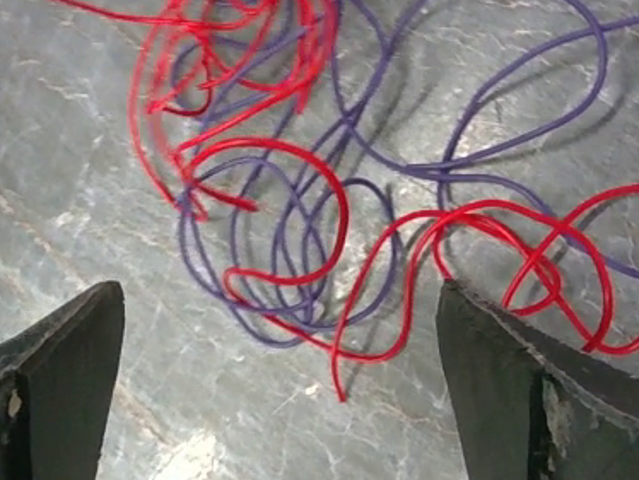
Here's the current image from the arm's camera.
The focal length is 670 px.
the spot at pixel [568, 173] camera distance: 0.179 m
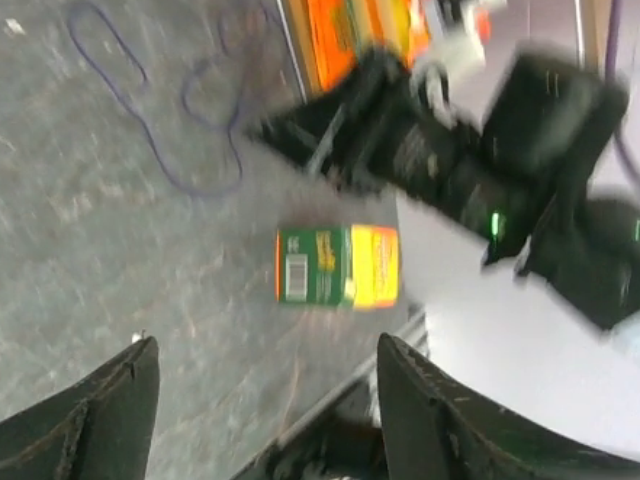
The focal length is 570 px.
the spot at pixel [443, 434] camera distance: 0.091 m
